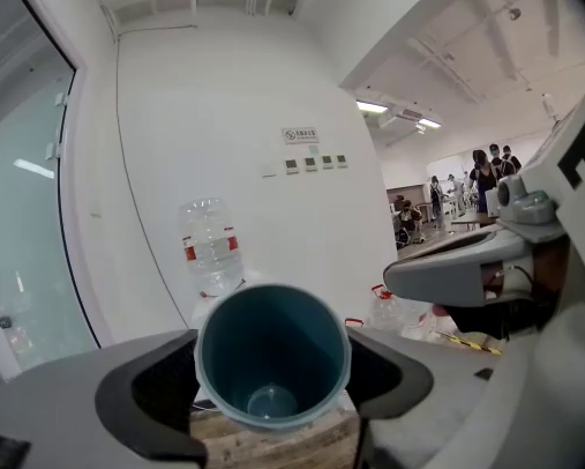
Prompt: Which is at a greater distance from the camera, the spot at pixel column 225, row 195 or the red label at pixel column 232, row 243?
Response: the spot at pixel column 225, row 195

Prompt: Which is at a greater distance from the camera, the spot at pixel column 398, row 210 or the spot at pixel column 419, row 314?
Response: the spot at pixel column 398, row 210

Prompt: Which is at a greater distance from the camera, the spot at pixel column 382, row 260 or the spot at pixel column 314, row 169?
Response: the spot at pixel column 382, row 260

Prompt: Which is at a greater distance from the camera, the spot at pixel column 312, row 96 or the spot at pixel column 140, row 216?
Response: the spot at pixel column 312, row 96

Prompt: Let me check the distance from the spot at pixel column 419, row 314 to the red label at pixel column 232, row 243. Roughly is fine.
Response: 58 inches

